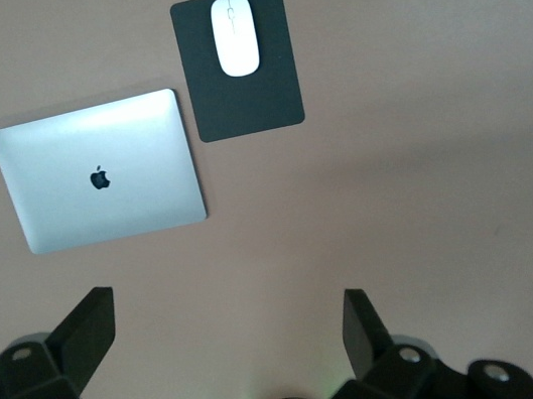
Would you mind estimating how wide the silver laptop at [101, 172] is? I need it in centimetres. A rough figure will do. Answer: I'd put it at 21 cm.
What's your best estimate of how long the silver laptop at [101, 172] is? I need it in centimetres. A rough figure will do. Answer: I make the silver laptop at [101, 172] about 30 cm.
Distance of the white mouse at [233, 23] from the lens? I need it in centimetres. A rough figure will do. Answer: Maybe 55 cm.
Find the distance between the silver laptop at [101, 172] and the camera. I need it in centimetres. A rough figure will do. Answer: 61 cm.
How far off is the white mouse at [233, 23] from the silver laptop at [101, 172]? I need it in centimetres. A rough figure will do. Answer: Somewhere around 31 cm.
